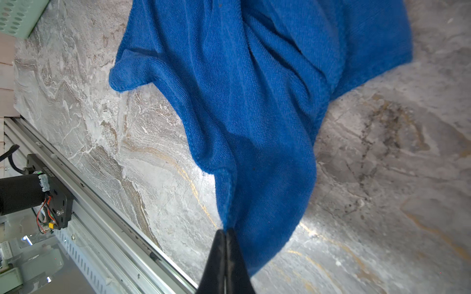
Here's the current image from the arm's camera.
* **vertical aim offset for the blue towel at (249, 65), gripper frame:** up: 81 mm
* **fingertips to the blue towel along approach axis:** 76 mm
* **the blue towel lateral position vs fingertips:** right: 21 mm
